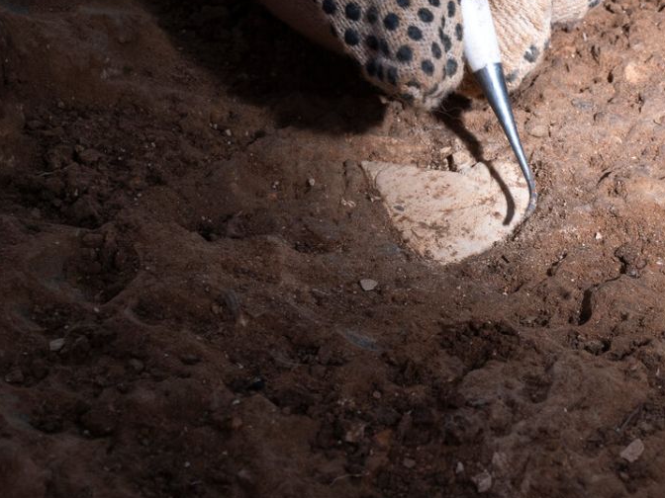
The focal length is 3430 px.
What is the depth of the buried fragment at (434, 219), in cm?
66.8
